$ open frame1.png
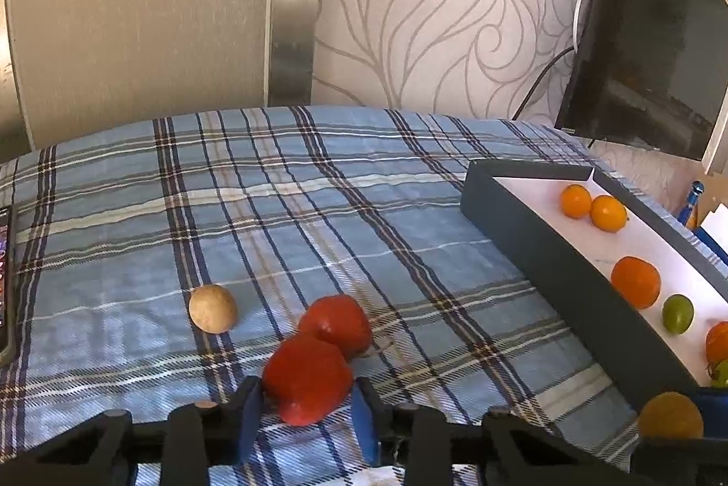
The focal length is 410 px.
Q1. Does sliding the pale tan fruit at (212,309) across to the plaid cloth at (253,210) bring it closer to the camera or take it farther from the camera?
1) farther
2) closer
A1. 1

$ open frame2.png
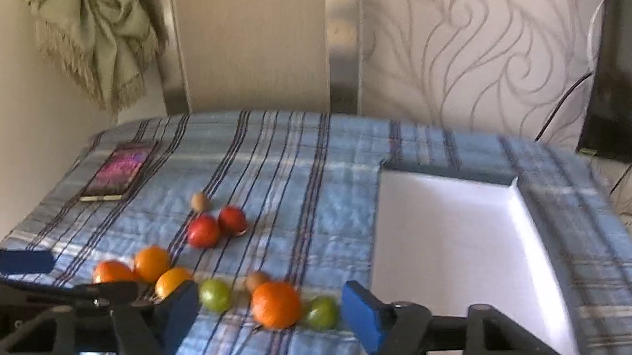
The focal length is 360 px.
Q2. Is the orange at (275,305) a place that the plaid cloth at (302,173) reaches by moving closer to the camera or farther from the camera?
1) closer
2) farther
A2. 1

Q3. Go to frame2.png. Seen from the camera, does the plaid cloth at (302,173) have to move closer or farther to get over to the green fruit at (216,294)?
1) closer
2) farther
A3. 1

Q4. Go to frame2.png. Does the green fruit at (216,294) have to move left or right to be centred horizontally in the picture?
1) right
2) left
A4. 1

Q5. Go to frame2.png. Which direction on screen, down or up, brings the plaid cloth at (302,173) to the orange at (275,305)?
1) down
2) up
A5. 1

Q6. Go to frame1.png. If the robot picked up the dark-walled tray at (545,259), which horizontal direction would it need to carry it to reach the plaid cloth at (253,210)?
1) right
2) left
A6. 2

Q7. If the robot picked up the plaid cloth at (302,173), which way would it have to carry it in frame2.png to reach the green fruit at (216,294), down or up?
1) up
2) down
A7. 2

